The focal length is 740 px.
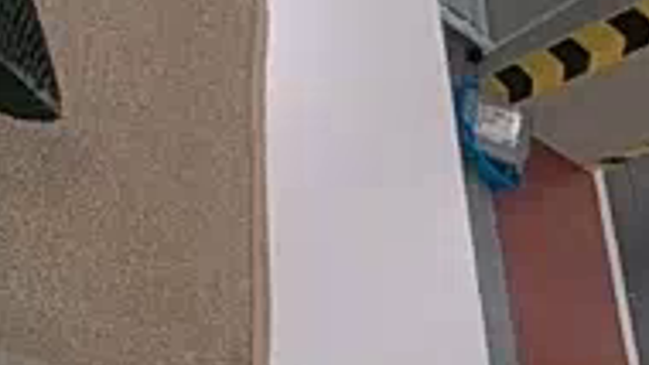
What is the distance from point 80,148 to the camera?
0.887ft

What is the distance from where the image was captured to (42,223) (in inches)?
9.75

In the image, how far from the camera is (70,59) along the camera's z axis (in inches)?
11.08

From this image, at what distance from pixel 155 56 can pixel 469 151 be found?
6.315ft

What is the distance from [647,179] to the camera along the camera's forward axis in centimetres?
378.1

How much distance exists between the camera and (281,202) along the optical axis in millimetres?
347

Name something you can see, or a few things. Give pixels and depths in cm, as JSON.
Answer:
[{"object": "towel", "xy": [63, 216], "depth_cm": 25.5}]

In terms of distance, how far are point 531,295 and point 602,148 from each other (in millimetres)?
663

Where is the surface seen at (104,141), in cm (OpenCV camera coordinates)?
(-8.1, -1.5, 27.9)

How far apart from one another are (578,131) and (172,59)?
2.500 metres

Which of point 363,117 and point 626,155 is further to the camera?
point 626,155

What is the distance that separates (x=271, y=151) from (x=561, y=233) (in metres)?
2.658

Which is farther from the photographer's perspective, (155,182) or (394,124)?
(394,124)

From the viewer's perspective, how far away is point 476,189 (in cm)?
232.5

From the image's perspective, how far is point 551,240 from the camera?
9.004 feet

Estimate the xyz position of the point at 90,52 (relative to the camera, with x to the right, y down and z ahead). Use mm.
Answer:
(-89, -49, 290)

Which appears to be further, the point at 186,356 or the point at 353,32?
the point at 353,32

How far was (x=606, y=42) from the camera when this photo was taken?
218.3 centimetres
